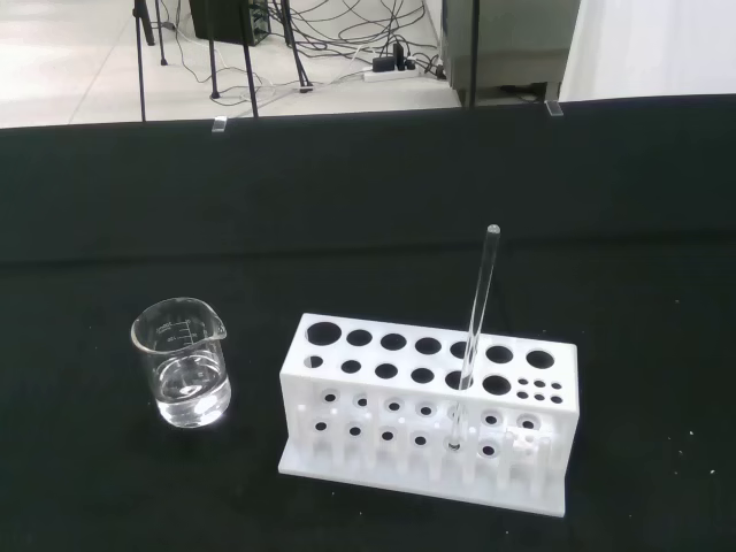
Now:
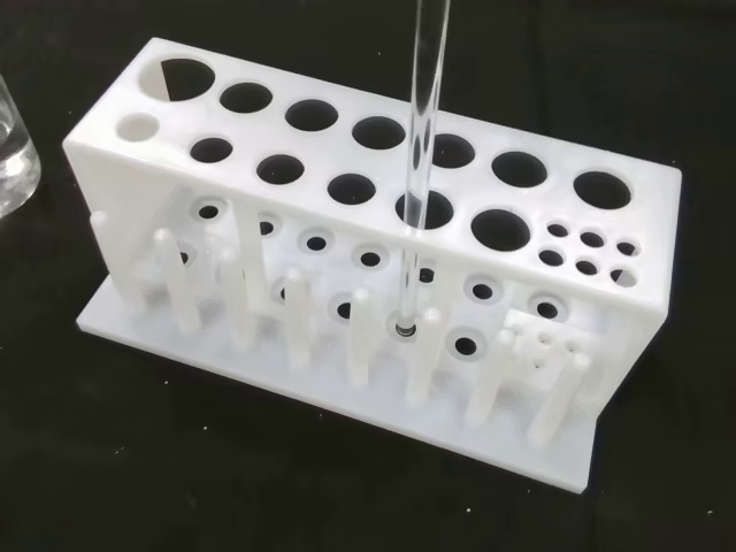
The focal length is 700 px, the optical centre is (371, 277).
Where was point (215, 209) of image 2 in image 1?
[332, 396]
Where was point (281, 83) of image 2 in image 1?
[374, 327]
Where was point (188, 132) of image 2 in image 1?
[337, 360]
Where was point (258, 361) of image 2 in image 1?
[380, 475]
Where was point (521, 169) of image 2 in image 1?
[500, 354]
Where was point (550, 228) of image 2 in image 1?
[519, 381]
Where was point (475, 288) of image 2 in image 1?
[486, 418]
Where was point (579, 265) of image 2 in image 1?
[535, 396]
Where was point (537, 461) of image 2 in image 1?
[537, 504]
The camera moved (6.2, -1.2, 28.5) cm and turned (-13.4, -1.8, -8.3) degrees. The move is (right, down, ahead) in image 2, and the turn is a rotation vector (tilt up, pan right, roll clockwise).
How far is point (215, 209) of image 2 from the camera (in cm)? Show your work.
In image 1: (332, 396)
Lens distortion: small
Corrected for the turn = (332, 396) rotated by (13.4, 1.8, 8.3) degrees = (350, 226)
Disparity in x = 350 − 215 = 135 px
Pixels from centre = 350 − 371 = -21 px
Depth = (focal length × move right − pixels from centre × move ahead) ÷ disparity = (700 × 6.2 − (-21) × 28.5) ÷ 135 = (4340 − (-598.5)) ÷ 135 = 4938.5 ÷ 135 = 36.6 cm
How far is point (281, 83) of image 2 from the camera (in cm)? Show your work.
In image 1: (374, 327)
Lens distortion: small
Corrected for the turn = (374, 327) rotated by (13.4, 1.8, 8.3) degrees = (401, 164)
Disparity in x = 401 − 281 = 120 px
Pixels from centre = 401 − 371 = 30 px
Depth = (focal length × move right − pixels from centre × move ahead) ÷ disparity = (700 × 6.2 − 30 × 28.5) ÷ 120 = (4340 − 855) ÷ 120 = 3485 ÷ 120 = 29.0 cm
